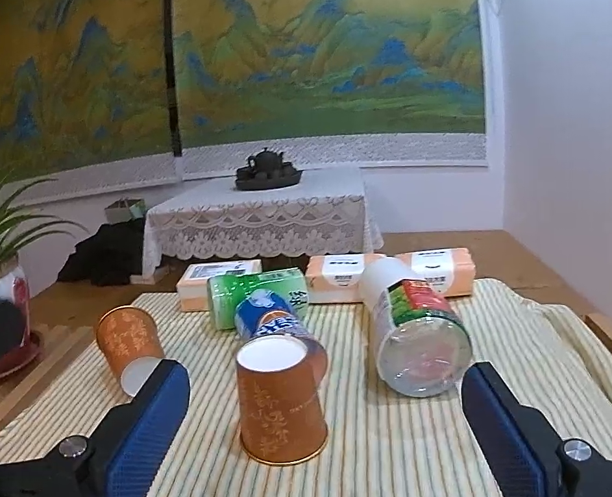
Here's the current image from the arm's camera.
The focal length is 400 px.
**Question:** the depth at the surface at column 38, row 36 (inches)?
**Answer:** 67.1 in

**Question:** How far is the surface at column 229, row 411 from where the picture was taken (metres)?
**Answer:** 0.341 m

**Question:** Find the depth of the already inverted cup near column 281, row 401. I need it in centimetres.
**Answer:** 26.4 cm

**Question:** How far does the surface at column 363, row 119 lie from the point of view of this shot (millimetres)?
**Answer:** 1770 mm

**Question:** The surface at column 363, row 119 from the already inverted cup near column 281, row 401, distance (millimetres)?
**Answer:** 1686 mm

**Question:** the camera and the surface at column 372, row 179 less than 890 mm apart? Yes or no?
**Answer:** no

